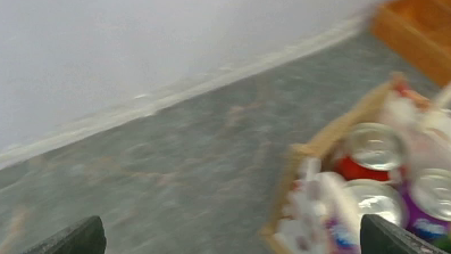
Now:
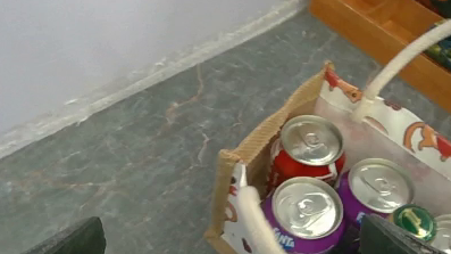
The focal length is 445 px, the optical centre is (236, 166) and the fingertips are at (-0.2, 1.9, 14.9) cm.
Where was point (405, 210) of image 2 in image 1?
out of view
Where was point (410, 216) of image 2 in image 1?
out of view
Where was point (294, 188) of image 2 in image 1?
[356, 190]
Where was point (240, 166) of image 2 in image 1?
[307, 161]
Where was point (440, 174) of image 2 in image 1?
out of view
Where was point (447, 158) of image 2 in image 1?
out of view
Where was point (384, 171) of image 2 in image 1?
[445, 182]
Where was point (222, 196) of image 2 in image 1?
[282, 193]
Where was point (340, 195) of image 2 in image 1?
[404, 200]
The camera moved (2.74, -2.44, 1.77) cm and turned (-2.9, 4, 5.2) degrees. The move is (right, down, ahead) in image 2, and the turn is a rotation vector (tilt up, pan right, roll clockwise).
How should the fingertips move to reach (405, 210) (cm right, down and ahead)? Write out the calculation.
In image 1: out of view, so can't triangulate
Depth ≈ 25.6 cm
Right of the camera = (x − centre x) × depth ÷ focal length = (405 − 236) × 25.6 ÷ 445 = 9.7 cm
Down from the camera = (y − centre y) × depth ÷ focal length = (210 − 166) × 25.6 ÷ 445 = 2.5 cm
Offset = (right, down, depth) − fingertips = (9.7, 2.5, 25.6) − (-0.2, 1.9, 14.9) = (9.9, 0.6, 10.7) cm
Between the fingers? no
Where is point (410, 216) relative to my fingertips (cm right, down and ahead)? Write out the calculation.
In image 1: out of view, so can't triangulate
Depth ≈ 25.3 cm
Right of the camera = (x − centre x) × depth ÷ focal length = (410 − 236) × 25.3 ÷ 445 = 9.9 cm
Down from the camera = (y − centre y) × depth ÷ focal length = (216 − 166) × 25.3 ÷ 445 = 2.8 cm
Offset = (right, down, depth) − fingertips = (9.9, 2.8, 25.3) − (-0.2, 1.9, 14.9) = (10.1, 0.9, 10.4) cm
Between the fingers? no
